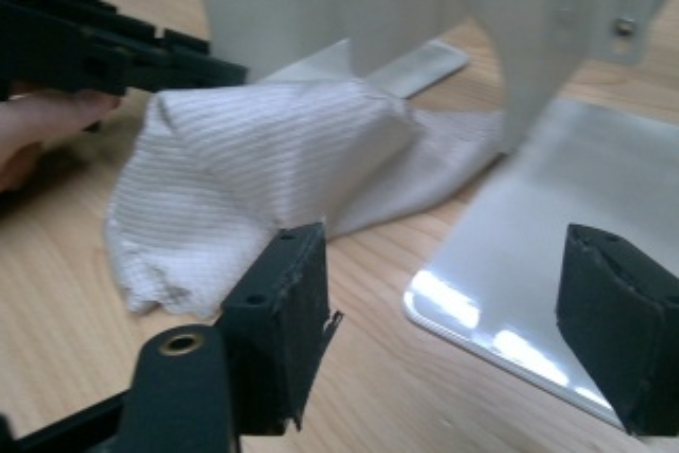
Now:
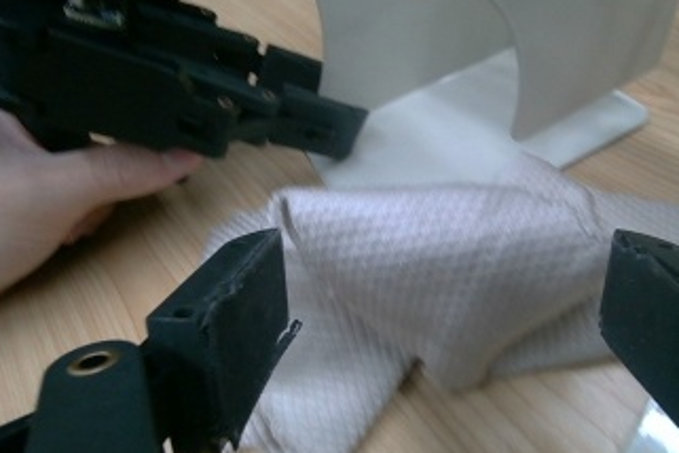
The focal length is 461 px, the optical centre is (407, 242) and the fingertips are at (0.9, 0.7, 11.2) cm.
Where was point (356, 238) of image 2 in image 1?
[213, 119]
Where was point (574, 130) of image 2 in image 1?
[412, 74]
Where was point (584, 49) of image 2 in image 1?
[402, 6]
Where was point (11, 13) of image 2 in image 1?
out of view
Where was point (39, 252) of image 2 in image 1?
out of view
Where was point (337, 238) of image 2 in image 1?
[200, 120]
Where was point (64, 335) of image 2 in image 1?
[4, 277]
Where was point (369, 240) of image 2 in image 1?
[222, 119]
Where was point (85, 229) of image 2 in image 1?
[12, 180]
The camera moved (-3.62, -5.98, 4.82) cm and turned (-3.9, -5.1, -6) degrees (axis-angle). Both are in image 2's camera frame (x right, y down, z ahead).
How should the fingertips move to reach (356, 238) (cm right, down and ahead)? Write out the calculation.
Same point in image 1: (213, 119)
Lens distortion: small
Corrected for the turn = (213, 119) rotated by (3.9, 5.1, 6) degrees = (271, 72)
Shift in y = 72 - 238 = -166 px
Pixels from centre = 72 - 242 = -170 px
Depth = (focal length * move down - pixels from centre * move ahead) / shift = (461 * (-5.98) - (-170) * 4.82) / (-166) = (-2756.78 - (-819.4)) / (-166) = -1937.38 / (-166) = 11.7 cm
Right of the camera = (x - centre x) * depth / focal length = (356 - 407) * 11.7 / 461 = -1.3 cm
Down from the camera = (y - centre y) * depth / focal length = (238 - 242) * 11.7 / 461 = -0.1 cm
Offset = (right, down, depth) - fingertips = (-1.3, -0.1, 11.7) - (0.9, 0.7, 11.2) = (-2.2, -0.8, 0.5) cm
Would closing now pinch that exact spot? maybe
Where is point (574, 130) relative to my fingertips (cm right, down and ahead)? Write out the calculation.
Same point in image 1: (412, 74)
Lens distortion: small
Corrected for the turn = (412, 74) rotated by (3.9, 5.1, 6) degrees = (474, 40)
Shift in x = 474 - 574 = -100 px
Pixels from centre = 474 - 407 = 67 px
Depth = (focal length * move right - pixels from centre * move ahead) / shift = (461 * (-3.62) - 67 * 4.82) / (-100) = (-1668.82 - 322.94) / (-100) = -1991.76 / (-100) = 19.9 cm
Right of the camera = (x - centre x) * depth / focal length = (574 - 407) * 19.9 / 461 = 7.2 cm
Down from the camera = (y - centre y) * depth / focal length = (130 - 242) * 19.9 / 461 = -4.8 cm
Offset = (right, down, depth) - fingertips = (7.2, -4.8, 19.9) - (0.9, 0.7, 11.2) = (6.3, -5.5, 8.7) cm
Would closing now pinch that exact spot? no
